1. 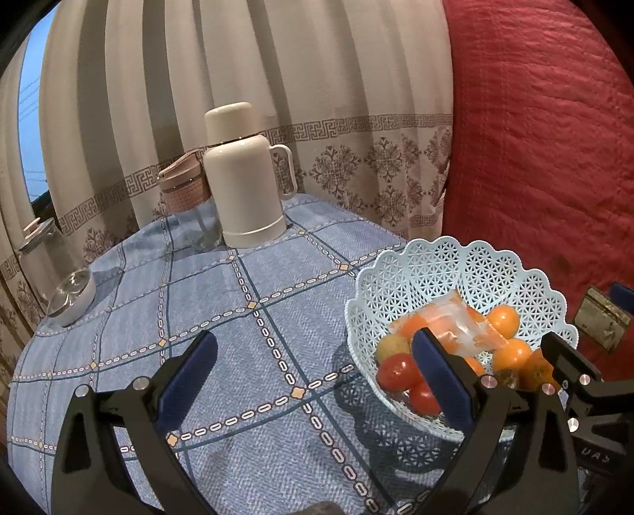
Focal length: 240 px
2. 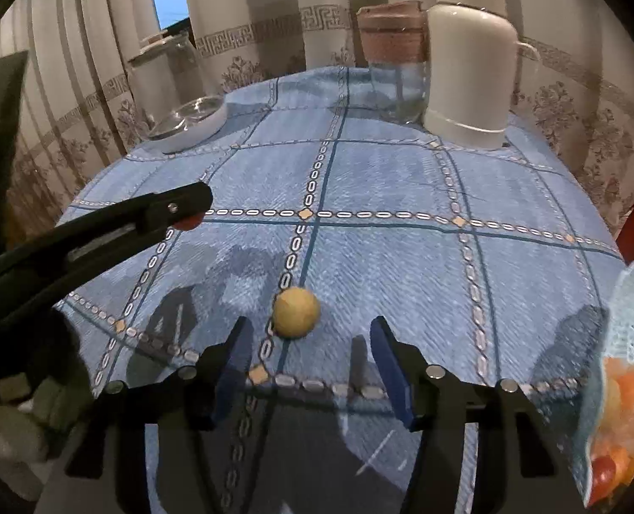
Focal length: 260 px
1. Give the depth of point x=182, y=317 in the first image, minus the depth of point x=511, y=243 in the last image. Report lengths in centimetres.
11.0cm
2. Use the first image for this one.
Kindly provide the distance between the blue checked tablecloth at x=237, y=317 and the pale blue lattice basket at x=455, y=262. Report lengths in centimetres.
25.6cm
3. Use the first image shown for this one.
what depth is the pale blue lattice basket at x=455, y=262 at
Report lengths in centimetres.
24.2cm
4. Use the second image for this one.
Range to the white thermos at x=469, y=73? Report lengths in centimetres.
19.9cm
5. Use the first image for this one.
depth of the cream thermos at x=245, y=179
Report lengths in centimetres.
35.7cm
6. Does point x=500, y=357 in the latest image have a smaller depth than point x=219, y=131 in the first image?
Yes
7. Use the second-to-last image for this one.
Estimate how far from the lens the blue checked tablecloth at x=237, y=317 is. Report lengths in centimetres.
26.6cm
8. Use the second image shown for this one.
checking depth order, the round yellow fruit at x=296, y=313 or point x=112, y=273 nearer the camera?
The round yellow fruit at x=296, y=313
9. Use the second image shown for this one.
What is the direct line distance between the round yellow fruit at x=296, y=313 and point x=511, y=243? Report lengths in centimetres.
17.2cm
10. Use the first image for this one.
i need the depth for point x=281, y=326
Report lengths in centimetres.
24.9cm
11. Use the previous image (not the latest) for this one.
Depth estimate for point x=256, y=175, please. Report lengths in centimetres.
36.3cm
